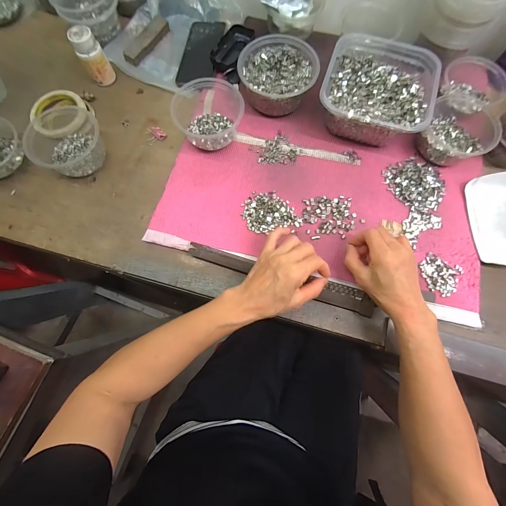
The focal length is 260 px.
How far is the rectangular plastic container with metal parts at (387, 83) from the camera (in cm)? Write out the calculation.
Edge pixels: (323, 77), (435, 105)
Real size ≈ 19.9 cm
Size in the image = √((435 - 323)² + (105 - 77)²) = 115 px
Distance = focal length · real size / size in the image = 260 · 19.9 / 115 = 45.0 cm
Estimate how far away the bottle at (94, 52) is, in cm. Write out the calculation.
Edge pixels: (73, 25), (109, 85)
Real size ≈ 13.0 cm
Size in the image = √((109 - 73)² + (85 - 25)²) = 70 px
Distance = focal length · real size / size in the image = 260 · 13.0 / 70 = 48.3 cm
